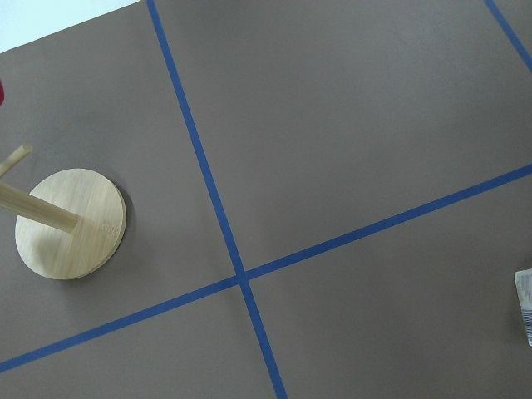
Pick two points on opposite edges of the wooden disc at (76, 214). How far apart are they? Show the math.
Actual span ≈ 12.6 cm
Opposite edges: (45, 276), (98, 173)
Span in the image = √((98 - 45)² + (276 - 173)²) = 116 px
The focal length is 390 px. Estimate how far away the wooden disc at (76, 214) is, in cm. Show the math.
Distance from the camera = focal length · actual span / span in the image = 390 · 12.6 / 116 = 42.4 cm
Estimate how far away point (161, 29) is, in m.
0.51
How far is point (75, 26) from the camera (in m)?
0.52
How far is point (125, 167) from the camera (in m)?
0.46
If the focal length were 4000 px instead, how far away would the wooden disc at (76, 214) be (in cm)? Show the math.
Distance from the camera = focal length · actual span / span in the image = 4000 · 12.6 / 116 = 434.5 cm
